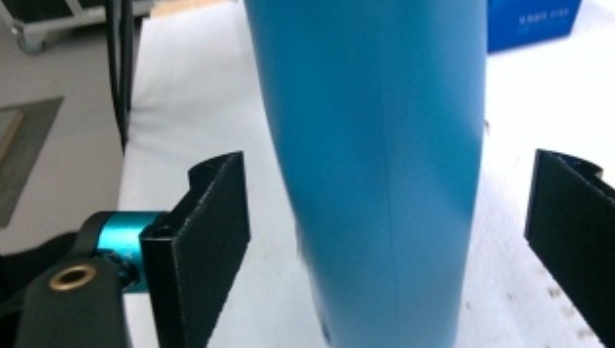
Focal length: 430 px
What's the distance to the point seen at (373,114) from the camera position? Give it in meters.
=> 0.091
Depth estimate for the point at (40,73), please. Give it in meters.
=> 1.850
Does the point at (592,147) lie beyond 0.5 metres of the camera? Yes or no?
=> no
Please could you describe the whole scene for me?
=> A tall, smooth blue object fills the middle of the view, with a black gripper jaw on either side of it. Behind it is a white surface with some small dark marks, and part of a darker blue item with pale lettering is at the top right. On the left there are dark cables, a grey floor and a caster wheel in the background.
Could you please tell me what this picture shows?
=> A smooth blue object stands between the two black jaws of a gripper, above a white surface.
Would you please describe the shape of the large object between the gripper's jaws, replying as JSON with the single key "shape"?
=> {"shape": "tall and rounded, narrowing towards the bottom of the picture"}
